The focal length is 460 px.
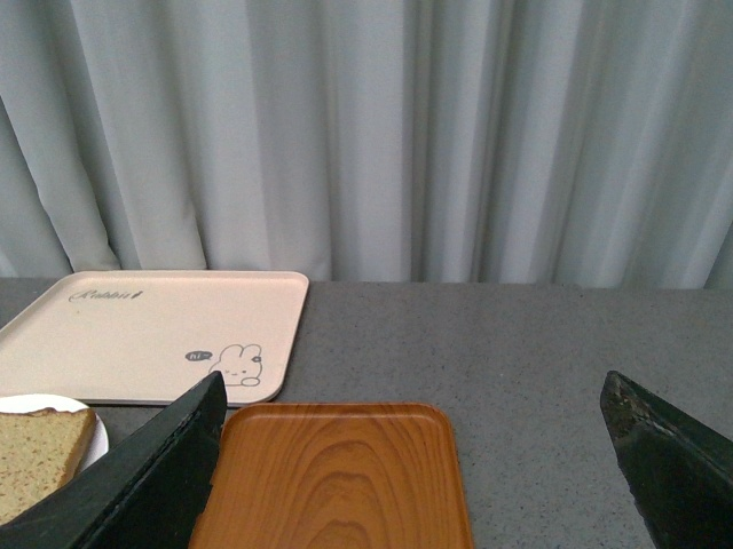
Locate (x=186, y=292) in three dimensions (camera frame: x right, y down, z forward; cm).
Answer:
(-26.4, 1.8, 66.5)

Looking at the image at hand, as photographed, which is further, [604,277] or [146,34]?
[604,277]

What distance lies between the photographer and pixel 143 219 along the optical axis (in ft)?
2.10

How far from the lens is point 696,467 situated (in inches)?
2.91

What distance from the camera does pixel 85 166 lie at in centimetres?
62.8

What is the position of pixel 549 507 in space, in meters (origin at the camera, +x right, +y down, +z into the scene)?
(0.151, 0.189, 0.375)

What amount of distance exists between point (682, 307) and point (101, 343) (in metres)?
0.78

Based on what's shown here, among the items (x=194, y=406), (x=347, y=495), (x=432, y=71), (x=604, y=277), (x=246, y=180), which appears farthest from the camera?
(x=604, y=277)

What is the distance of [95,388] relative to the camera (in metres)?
0.50

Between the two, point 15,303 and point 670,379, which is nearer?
point 670,379

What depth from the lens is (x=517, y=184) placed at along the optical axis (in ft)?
2.07

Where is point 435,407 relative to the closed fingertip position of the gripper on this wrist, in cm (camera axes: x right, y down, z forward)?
(6.3, 11.0, 37.1)

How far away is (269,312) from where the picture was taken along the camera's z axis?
2.040 ft

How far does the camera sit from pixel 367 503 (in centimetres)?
37.5

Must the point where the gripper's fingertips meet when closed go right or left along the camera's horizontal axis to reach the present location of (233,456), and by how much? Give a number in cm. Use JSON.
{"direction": "left", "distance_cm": 13.1}

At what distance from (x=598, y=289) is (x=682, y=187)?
0.587ft

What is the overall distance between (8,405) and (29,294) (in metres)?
0.29

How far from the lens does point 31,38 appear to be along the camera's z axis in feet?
1.71

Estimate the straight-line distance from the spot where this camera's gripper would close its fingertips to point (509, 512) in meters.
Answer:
0.34

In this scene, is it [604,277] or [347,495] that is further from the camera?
[604,277]

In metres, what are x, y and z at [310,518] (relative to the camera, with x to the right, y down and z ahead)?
(-0.045, 0.193, 0.365)

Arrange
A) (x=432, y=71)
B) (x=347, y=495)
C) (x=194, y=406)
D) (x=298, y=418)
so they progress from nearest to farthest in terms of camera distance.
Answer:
(x=194, y=406)
(x=347, y=495)
(x=298, y=418)
(x=432, y=71)

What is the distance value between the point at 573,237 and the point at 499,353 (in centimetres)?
25.4

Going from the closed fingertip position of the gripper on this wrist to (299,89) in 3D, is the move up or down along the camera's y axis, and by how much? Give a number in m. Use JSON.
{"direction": "up", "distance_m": 0.256}

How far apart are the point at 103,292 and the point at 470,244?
542mm

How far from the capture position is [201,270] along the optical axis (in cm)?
69.8

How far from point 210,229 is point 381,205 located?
254 mm
